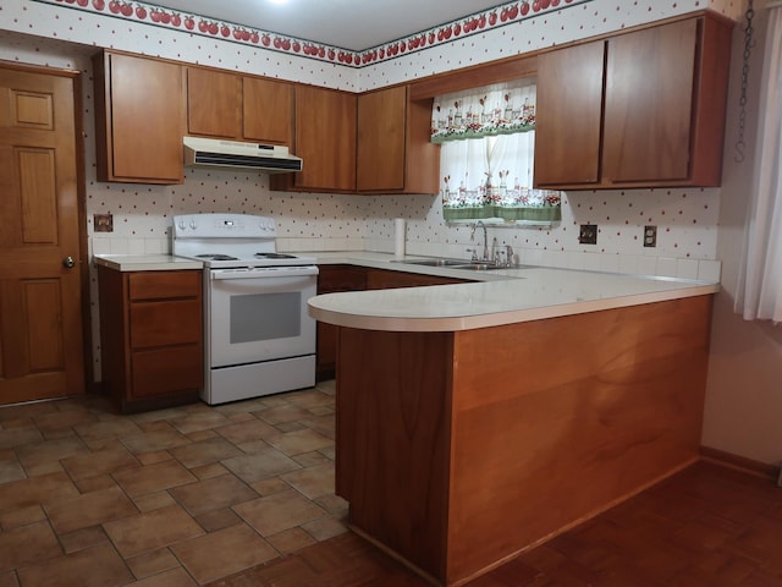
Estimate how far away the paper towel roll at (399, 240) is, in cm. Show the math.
Edges: (400, 218), (400, 257)
True span ≈ 30.0 cm
Apparent span = 257 − 218 = 39 px
Focal length ≈ 610 px
Depth = focal length × true span ÷ apparent span = 610 × 30.0 ÷ 39 = 469.2 cm
